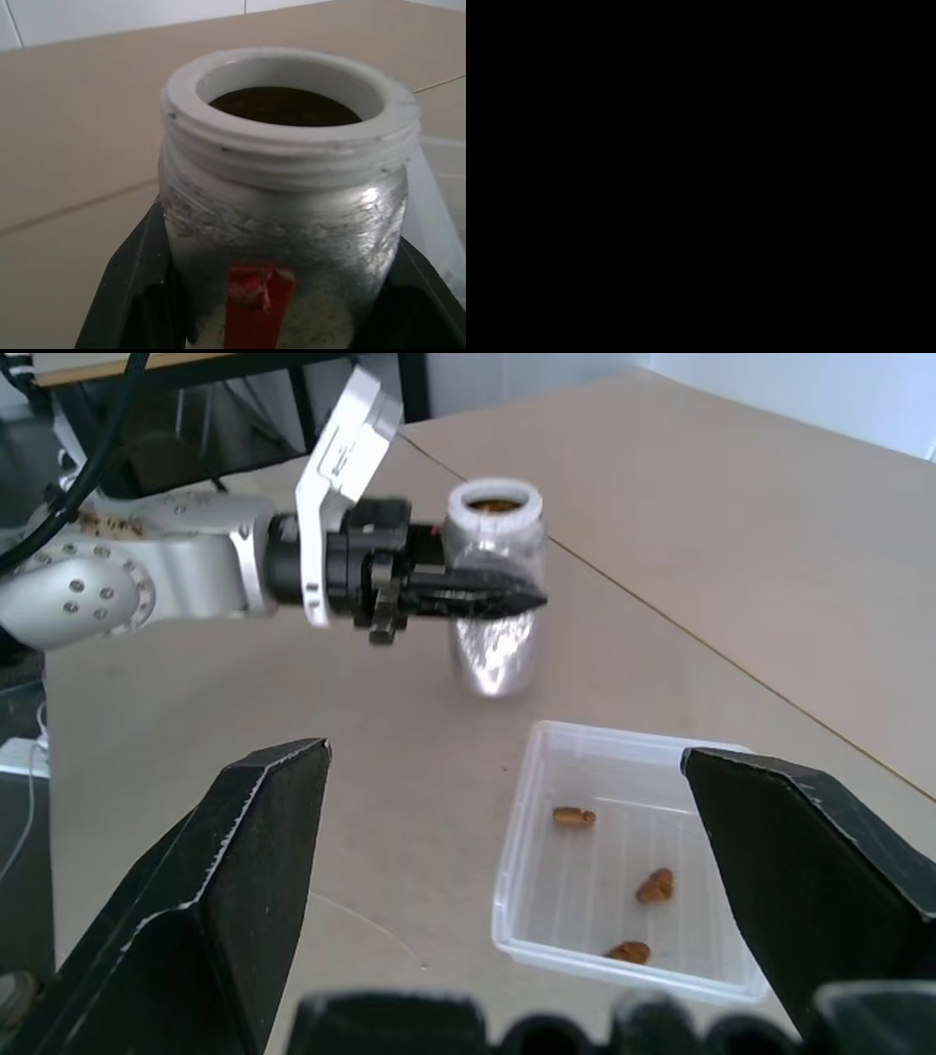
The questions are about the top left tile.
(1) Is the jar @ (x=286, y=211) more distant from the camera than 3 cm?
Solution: yes
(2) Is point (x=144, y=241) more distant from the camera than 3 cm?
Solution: yes
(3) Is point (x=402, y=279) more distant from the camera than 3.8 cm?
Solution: yes
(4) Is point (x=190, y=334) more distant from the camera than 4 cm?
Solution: yes
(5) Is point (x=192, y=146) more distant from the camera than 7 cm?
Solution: no
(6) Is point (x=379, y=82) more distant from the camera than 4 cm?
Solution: yes
